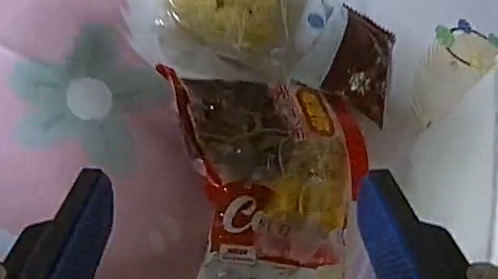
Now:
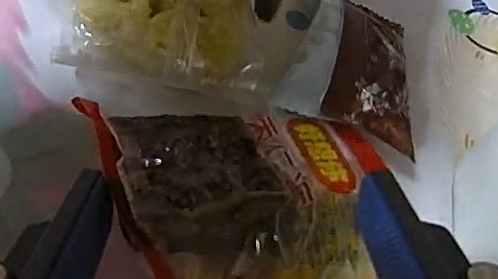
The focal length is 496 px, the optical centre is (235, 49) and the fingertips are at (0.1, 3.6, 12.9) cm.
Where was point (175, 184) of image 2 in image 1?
[222, 121]
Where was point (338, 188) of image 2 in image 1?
[322, 133]
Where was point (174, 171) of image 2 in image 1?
[221, 113]
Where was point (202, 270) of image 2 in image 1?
[231, 174]
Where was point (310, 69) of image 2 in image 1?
[318, 56]
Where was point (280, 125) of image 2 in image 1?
[292, 91]
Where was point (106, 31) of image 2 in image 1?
[185, 16]
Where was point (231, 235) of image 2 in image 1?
[252, 156]
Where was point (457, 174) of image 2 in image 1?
[414, 145]
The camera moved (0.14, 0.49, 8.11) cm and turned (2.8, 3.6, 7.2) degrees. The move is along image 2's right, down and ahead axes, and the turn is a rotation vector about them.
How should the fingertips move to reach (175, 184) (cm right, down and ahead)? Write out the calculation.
Match in image 1: (222, 121)
Lens distortion: too large to triangulate
Depth by eye ≈ 11.8 cm
Right of the camera = (x - centre x) · depth / focal length = (175 - 235) · 11.8 / 496 = -1.4 cm
Down from the camera = (y - centre y) · depth / focal length = (184 - 49) · 11.8 / 496 = 3.2 cm
From the fingertips = (right, down, depth) - fingertips = (-1.4, 3.2, 11.8) - (0.1, 3.6, 12.9) = (-1.5, -0.4, -1.1) cm
If I closed now, would that point be between the fingertips? yes
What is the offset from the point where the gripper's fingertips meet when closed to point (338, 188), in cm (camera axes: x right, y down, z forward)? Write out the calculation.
Match in image 1: (322, 133)
Lens distortion: too large to triangulate
Depth by eye ≈ 12.4 cm
Right of the camera ≈ 2.7 cm
Down from the camera ≈ 3.6 cm
From the fingertips = (right, down, depth) - fingertips = (2.7, 3.6, 12.4) - (0.1, 3.6, 12.9) = (2.6, 0.0, -0.5) cm
If I closed now, would that point be between the fingertips? maybe
